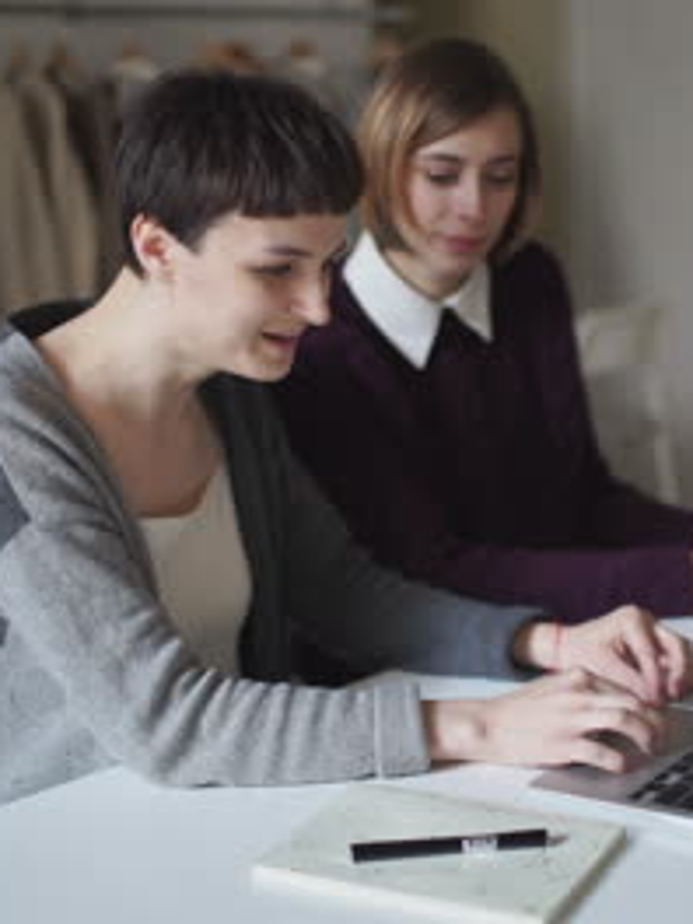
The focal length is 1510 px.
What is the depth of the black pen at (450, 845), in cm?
99.9
